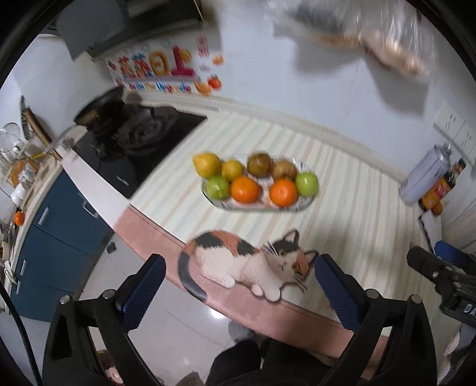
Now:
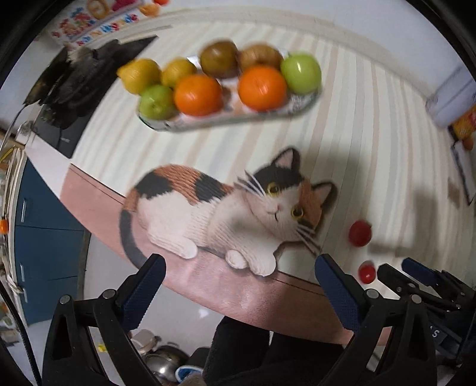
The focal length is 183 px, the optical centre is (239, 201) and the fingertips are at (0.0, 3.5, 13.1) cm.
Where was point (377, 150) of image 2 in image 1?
[349, 228]
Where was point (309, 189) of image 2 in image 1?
[302, 254]
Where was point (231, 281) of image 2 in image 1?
[253, 302]
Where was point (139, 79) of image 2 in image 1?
[208, 169]
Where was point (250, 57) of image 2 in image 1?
[278, 170]
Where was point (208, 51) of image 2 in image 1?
[254, 159]
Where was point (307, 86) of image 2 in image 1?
[308, 192]
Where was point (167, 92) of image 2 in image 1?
[227, 184]
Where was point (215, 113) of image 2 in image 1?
[253, 203]
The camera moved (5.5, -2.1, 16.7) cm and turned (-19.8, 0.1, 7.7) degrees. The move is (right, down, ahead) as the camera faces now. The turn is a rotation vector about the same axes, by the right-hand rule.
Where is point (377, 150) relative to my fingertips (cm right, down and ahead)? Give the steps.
In image 1: (349, 228)
Lens distortion: too large to triangulate
Depth by eye: about 21.2 cm
Right of the camera: about 20.9 cm
Down from the camera: about -7.8 cm
From the fingertips = (right, down, depth) - fingertips = (20.9, -7.8, 21.2) - (0.0, 3.5, 13.1) = (20.9, -11.3, 8.1) cm
Would closing now pinch that exact spot? no
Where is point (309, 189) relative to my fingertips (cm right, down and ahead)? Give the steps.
In image 1: (302, 254)
Lens distortion: small
With the camera's turn undone = (302, 254) rotated by (19.8, -0.1, -7.7) degrees = (302, 181)
Disparity in y = 181 - 189 = -8 px, too small to triangulate
Depth by eye: about 21.4 cm
Right of the camera: about 8.7 cm
Down from the camera: about -1.5 cm
From the fingertips = (right, down, depth) - fingertips = (8.7, -1.5, 21.4) - (0.0, 3.5, 13.1) = (8.7, -5.0, 8.3) cm
Would closing now pinch that exact spot? no
